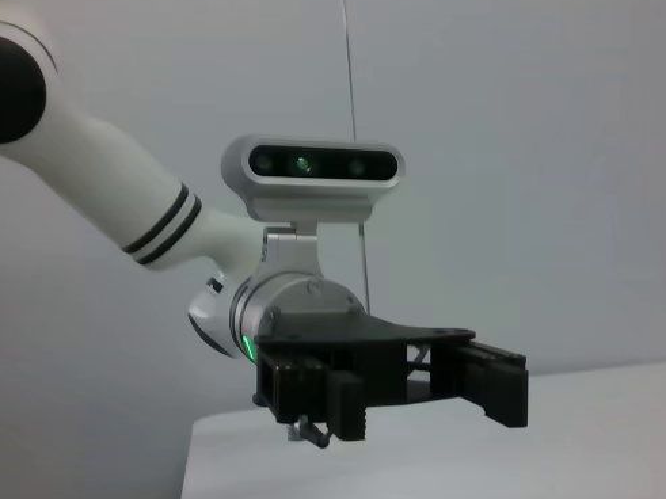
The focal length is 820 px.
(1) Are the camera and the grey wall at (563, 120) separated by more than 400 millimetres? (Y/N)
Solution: Y
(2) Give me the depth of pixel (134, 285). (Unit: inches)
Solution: about 33.8 inches
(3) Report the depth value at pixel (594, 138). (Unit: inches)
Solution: about 34.8 inches
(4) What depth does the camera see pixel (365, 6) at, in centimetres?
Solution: about 86.1 centimetres
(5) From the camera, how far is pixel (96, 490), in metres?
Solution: about 0.869 metres
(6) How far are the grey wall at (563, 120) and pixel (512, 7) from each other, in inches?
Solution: about 5.2 inches
